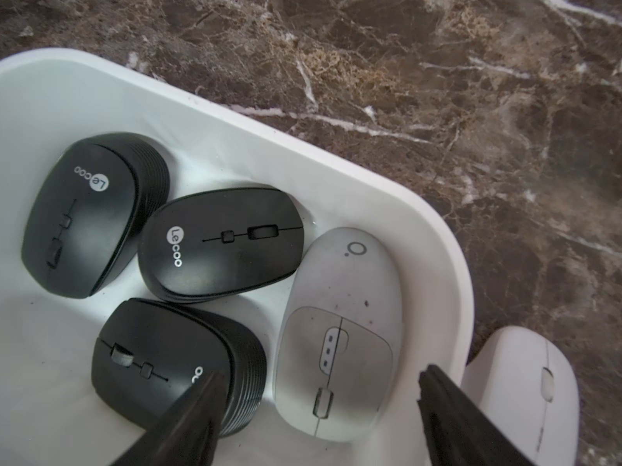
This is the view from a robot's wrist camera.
Input: Does the slim mouse at <340, 331> fit in 1 inch of space side to side? Write 1 for yes and 0 for no.
Output: 0
Input: Estimate the real-world distance between the black mice at <105, 188> and the smooth white mouse at <519, 384>.
Output: 9.7 inches
Input: What's the camera's distance to the black mice at <105, 188>?
Output: 5.7 inches
